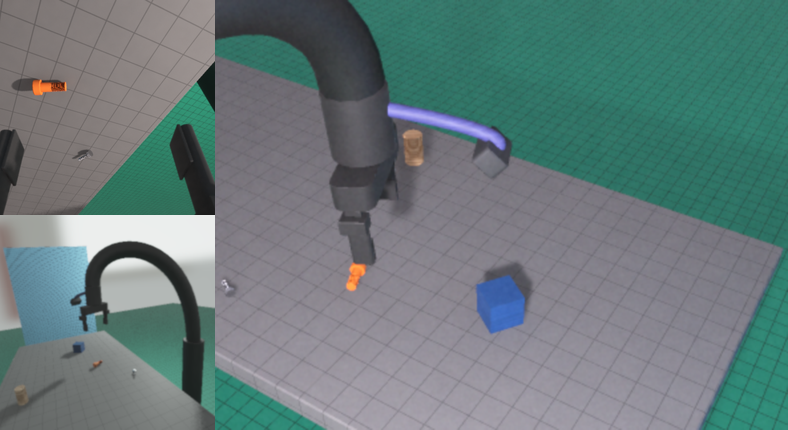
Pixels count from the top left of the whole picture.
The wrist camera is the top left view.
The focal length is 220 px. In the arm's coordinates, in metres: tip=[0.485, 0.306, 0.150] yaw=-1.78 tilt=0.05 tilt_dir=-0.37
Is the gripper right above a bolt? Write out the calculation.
Bolt: at (47, 87)
Spot straight below the gripper: (93, 42)
Error right in the picture ≈ -0.056 m
Error up in the picture ≈ -0.049 m
Picture right, in the arm's axes = (cos(yaw), sin(yaw)) = (cos(-1.78), sin(-1.78)) = (-0.208, -0.978)
Picture up, in the arm's axes = (-sin(yaw), cos(yaw)) = (0.978, -0.208)
Move = error right × picture right + error up × picture up = -0.056 × (-0.208, -0.978) + (-0.049) × (0.978, -0.208) = (-0.036, 0.065) m
New position = tip + move = (0.485, 0.306) + (-0.036, 0.065) = (0.449, 0.371) m
Distance to move = √((-0.036)² + 0.065²) = 0.074 m
Lined up (within 0.02 m)? 0.074 ≥ 0.02, so no
